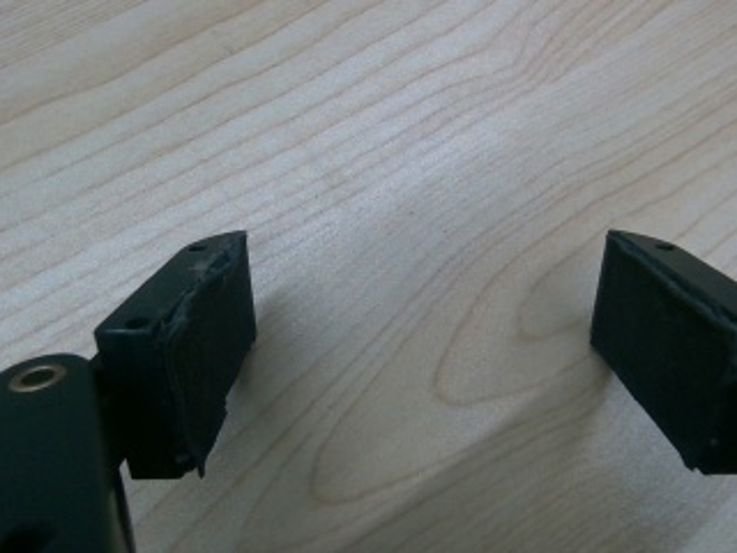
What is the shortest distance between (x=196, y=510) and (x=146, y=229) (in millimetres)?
60

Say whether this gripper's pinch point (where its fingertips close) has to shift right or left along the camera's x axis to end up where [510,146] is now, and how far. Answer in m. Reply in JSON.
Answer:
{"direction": "right", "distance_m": 0.019}

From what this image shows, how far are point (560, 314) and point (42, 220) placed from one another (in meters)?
0.116

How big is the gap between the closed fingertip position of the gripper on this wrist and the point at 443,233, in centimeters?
1.2

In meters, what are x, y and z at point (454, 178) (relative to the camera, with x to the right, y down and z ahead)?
(0.020, -0.023, 0.116)

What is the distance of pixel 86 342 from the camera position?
0.105m

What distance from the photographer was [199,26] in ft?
0.442

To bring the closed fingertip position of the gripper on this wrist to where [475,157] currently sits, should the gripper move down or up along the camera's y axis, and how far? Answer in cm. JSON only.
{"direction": "up", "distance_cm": 3.0}

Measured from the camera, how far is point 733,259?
0.350 ft

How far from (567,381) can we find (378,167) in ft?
0.206

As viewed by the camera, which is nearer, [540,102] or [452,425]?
[452,425]

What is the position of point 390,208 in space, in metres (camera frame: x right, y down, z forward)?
(0.005, -0.015, 0.114)

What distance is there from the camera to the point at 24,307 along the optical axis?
108 mm

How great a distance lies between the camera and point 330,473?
94 millimetres

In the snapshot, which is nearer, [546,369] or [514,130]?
[546,369]

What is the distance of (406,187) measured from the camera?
115mm

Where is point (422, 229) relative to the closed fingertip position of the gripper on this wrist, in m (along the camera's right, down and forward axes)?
(-0.003, -0.013, 0.001)

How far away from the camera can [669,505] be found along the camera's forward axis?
9.0 cm

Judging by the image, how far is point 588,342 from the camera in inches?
3.98

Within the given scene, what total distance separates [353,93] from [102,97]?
2.46 inches

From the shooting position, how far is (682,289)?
6.8 centimetres

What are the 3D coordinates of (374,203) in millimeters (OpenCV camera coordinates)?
(1, -17, 114)

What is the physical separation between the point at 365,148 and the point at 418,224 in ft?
0.078

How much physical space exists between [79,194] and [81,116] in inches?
0.88

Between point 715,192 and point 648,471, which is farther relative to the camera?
point 715,192
